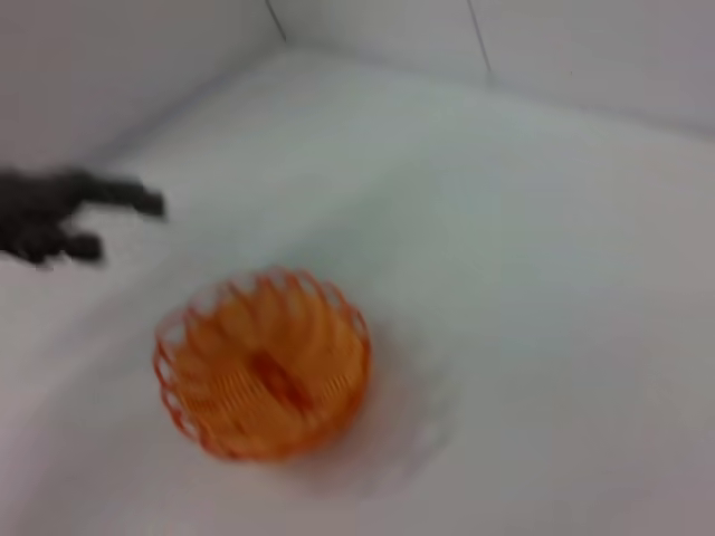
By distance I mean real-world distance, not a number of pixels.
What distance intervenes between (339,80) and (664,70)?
1.265 feet

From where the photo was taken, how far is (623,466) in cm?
32.4

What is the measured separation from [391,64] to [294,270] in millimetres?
309

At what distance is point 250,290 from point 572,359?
0.23 m

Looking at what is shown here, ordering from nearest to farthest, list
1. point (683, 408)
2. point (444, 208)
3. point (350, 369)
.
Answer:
point (683, 408) < point (350, 369) < point (444, 208)

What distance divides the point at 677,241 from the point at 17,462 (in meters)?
0.47

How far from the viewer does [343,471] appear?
1.246 ft

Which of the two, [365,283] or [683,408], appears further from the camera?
[365,283]

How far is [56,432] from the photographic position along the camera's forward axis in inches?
19.61

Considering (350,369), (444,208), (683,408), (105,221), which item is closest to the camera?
(683,408)

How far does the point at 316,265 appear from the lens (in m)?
0.53

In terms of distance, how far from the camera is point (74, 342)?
1.889 feet

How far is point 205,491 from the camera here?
0.41 m

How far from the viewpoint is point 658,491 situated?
0.31 m

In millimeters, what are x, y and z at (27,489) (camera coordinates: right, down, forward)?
(-230, 150, 466)

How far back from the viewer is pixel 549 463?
338 mm

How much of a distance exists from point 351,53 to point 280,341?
44.2 cm

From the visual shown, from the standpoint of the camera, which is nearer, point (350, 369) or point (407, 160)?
point (350, 369)

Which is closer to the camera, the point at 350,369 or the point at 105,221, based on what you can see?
the point at 350,369

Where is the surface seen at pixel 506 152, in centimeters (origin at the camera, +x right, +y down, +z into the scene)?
(11.2, -9.3, 53.8)

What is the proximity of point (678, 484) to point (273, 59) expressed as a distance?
71.9 centimetres

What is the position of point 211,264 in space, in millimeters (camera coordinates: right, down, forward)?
(-132, -5, 583)

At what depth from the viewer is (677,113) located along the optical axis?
0.47 m
